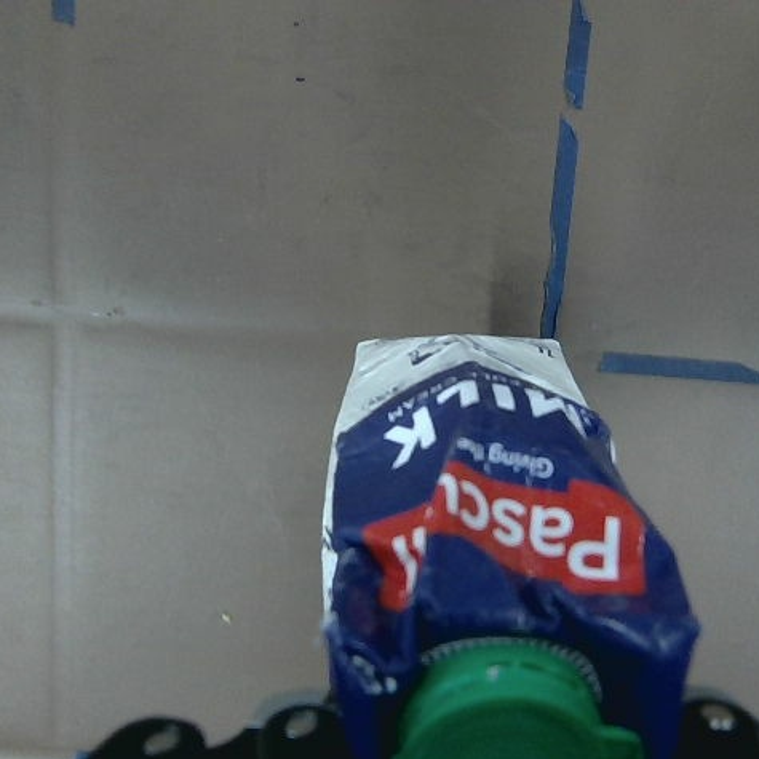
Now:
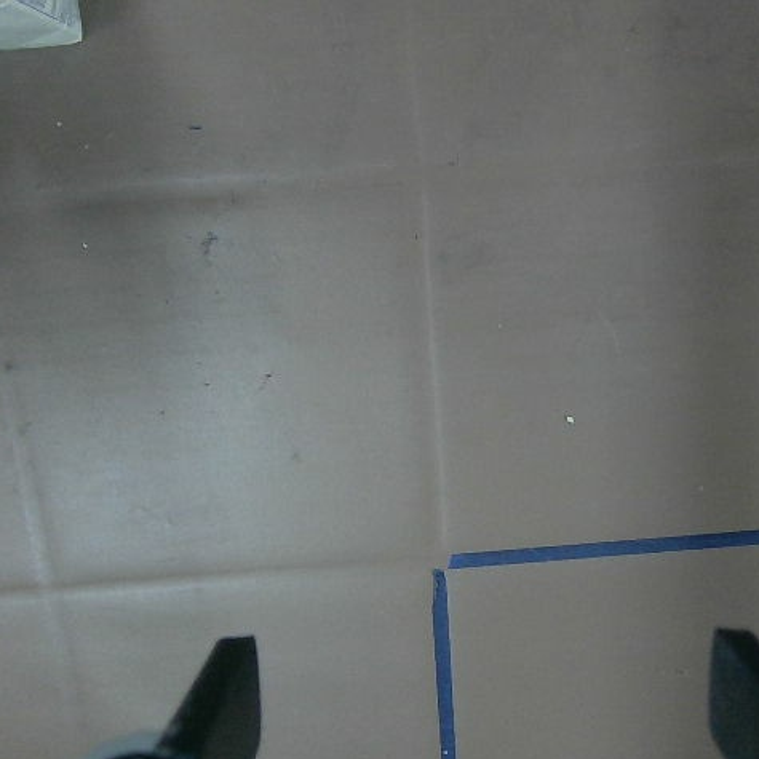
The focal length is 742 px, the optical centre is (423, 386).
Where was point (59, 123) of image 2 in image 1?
out of view
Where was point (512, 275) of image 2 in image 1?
[169, 446]
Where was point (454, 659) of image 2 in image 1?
out of view
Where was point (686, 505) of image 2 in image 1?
hidden
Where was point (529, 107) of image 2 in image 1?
[202, 267]
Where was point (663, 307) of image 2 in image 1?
hidden
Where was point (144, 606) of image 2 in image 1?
out of view
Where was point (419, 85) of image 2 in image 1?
[76, 223]
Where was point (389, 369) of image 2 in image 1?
[18, 530]
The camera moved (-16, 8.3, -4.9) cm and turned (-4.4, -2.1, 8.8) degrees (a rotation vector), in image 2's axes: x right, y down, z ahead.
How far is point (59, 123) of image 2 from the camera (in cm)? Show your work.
Same point in image 1: out of view, so can't triangulate
Depth by eye ~ 39.5 cm
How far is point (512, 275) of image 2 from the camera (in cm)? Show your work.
Same point in image 1: (169, 446)
Lens distortion: small
Corrected for the turn = (169, 446) rotated by (4.4, 2.1, -8.8) degrees = (208, 424)
Disparity in x = 208 - 512 = -304 px
Pixels from centre = 208 - 423 = -215 px
Depth = (focal length * move right - pixels from centre * move ahead) / disparity = (742 * (-16) - (-215) * (-4.9)) / (-304) = (-11872 - 1053.5) / (-304) = -12925.5 / (-304) = 42.5 cm
